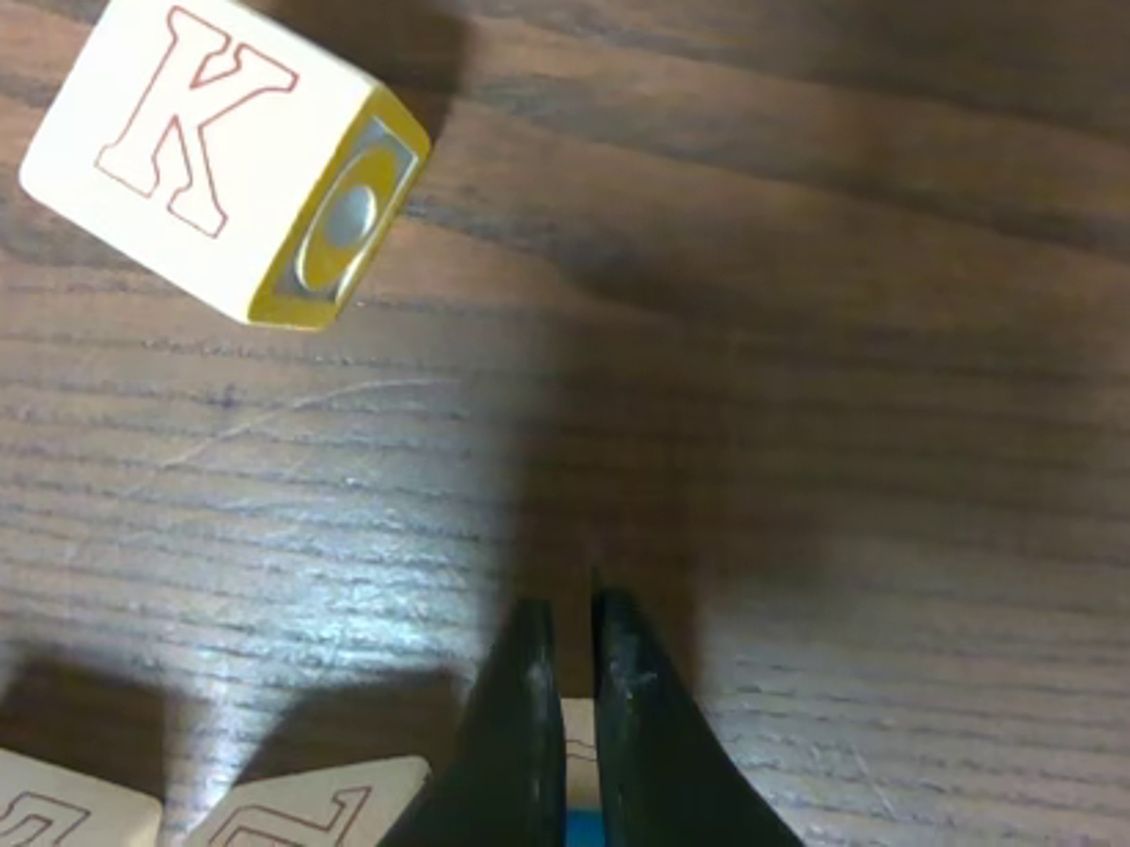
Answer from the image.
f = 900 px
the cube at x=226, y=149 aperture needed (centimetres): 4
